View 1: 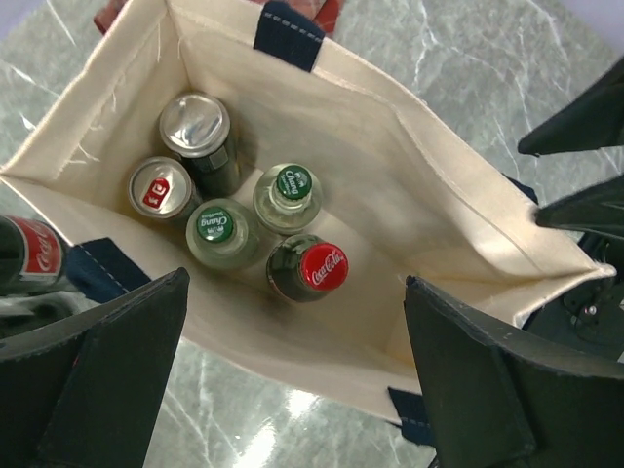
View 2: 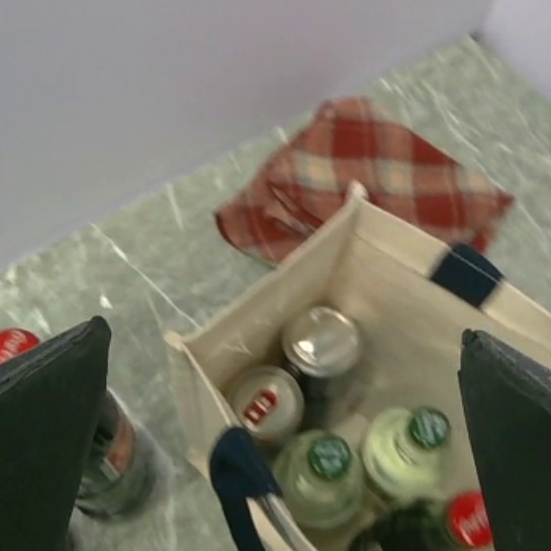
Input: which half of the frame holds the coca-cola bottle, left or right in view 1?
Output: Left.
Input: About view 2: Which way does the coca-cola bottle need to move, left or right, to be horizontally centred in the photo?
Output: Left.
